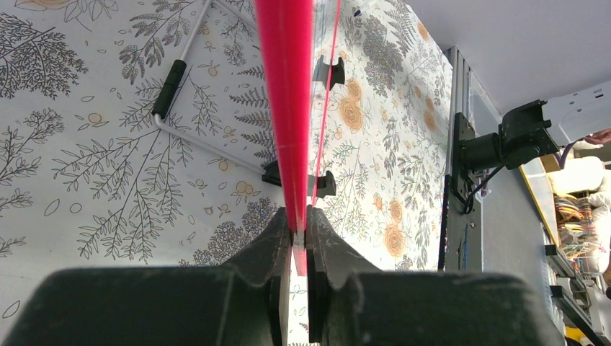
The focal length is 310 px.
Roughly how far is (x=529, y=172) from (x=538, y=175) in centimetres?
10.5

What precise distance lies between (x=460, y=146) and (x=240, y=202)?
0.479 m

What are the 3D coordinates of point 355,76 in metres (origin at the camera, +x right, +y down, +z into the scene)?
(0.067, -0.139, 0.430)

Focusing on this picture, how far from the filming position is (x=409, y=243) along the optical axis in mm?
419

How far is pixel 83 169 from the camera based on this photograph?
197 millimetres

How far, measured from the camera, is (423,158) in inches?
19.79

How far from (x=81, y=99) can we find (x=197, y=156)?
0.278 feet

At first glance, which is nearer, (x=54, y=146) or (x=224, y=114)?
(x=54, y=146)

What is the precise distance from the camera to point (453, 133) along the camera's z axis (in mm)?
604

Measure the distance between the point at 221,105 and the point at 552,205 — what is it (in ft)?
3.752

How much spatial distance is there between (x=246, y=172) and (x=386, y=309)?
25.3cm

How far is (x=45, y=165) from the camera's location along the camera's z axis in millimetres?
185

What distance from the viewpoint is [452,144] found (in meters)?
0.589

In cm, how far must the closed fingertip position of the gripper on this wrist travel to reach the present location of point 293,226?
3.9

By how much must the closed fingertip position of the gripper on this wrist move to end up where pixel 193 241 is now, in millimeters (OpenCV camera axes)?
(-83, 30, 83)

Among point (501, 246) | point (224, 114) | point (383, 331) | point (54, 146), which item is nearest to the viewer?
point (383, 331)

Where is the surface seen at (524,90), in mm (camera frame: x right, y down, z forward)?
(568, -225, 801)

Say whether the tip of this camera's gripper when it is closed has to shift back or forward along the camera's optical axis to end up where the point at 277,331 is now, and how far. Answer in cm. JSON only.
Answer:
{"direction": "back", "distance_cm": 8.5}

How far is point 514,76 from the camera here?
776 millimetres

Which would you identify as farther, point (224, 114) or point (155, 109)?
point (224, 114)

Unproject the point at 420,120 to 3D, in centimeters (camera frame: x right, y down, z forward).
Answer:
(19.4, -9.5, 52.8)

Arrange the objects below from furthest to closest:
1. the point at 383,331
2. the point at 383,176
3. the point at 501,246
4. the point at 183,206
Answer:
the point at 501,246
the point at 383,176
the point at 183,206
the point at 383,331

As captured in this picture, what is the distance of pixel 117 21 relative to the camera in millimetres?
234

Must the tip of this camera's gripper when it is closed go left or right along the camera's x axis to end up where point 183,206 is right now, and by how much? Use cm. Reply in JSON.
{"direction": "left", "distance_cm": 9.1}

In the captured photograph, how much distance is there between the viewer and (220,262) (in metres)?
0.241

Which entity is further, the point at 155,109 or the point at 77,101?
the point at 155,109

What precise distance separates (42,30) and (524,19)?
0.830m
